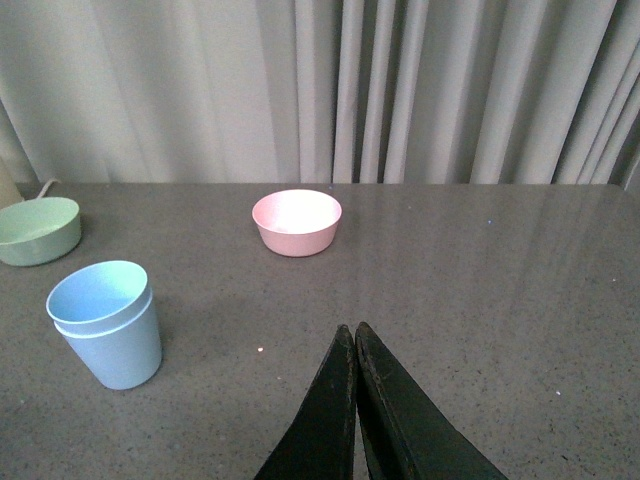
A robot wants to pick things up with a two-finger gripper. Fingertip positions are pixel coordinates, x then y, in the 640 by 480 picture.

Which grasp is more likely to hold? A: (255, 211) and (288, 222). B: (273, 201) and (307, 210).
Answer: A

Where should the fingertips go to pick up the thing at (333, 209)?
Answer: [[242, 224], [281, 227]]

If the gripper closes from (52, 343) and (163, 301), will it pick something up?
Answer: Yes

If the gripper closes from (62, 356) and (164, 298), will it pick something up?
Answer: Yes

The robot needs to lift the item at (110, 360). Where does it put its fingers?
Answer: [[48, 339], [162, 295]]

